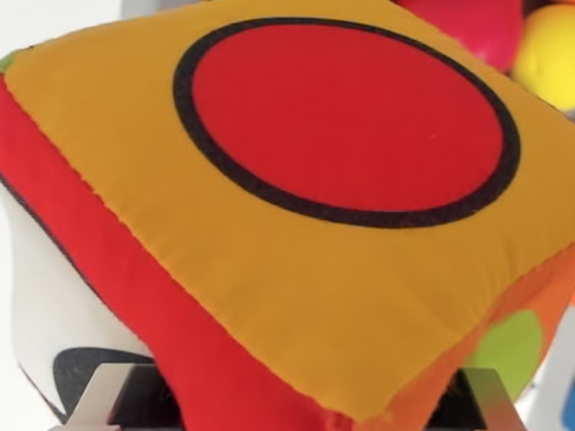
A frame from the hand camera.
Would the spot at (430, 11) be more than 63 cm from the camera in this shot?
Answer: No
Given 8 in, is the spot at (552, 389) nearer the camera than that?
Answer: No
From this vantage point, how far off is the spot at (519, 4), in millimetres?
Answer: 383 mm
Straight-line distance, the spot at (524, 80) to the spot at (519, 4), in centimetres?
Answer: 4.4 cm
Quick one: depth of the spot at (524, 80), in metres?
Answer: 0.402 m
